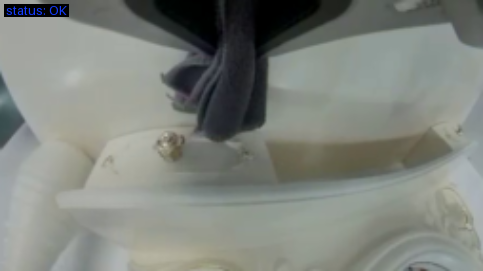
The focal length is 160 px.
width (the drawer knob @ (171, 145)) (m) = 0.021
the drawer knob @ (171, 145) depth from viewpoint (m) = 0.123
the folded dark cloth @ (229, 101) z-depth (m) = 0.106
